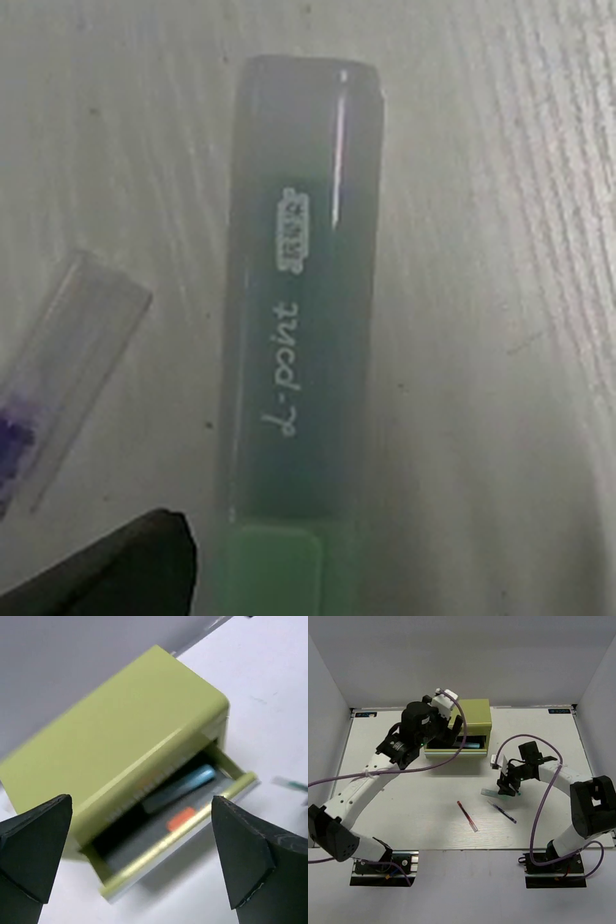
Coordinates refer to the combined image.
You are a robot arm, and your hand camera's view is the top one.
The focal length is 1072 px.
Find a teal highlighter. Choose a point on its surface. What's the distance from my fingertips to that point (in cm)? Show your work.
Where the fingertips would meet: pixel (418, 541), depth ~ 14.9 cm
Teal highlighter: pixel (295, 407), depth ~ 18.0 cm
Forward = object depth - fingertip depth = 18.0 - 14.9 = 3.1 cm
Right of the fingertips ~ -2.2 cm
Down from the fingertips ~ -1.9 cm
Distance = sqrt(forward**2 + right**2 + down**2) = sqrt(3.1**2 + (-2.2)**2 + (-1.9)**2) = 4.2 cm
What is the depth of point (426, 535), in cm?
18.3
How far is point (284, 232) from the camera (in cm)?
17.8
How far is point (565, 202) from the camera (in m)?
0.18
